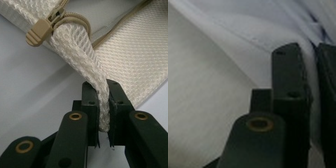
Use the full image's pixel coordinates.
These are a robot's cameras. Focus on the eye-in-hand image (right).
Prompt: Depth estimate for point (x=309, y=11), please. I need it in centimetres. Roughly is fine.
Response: The camera is 11 centimetres from point (x=309, y=11).

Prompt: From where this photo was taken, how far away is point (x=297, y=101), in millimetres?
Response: That's 76 millimetres.

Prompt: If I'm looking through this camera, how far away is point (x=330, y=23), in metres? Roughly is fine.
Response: It's roughly 0.11 metres from the lens.

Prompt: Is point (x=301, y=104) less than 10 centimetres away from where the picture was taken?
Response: Yes

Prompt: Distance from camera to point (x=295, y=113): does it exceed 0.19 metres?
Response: No

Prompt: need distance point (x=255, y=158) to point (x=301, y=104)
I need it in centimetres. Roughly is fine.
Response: ~2 centimetres

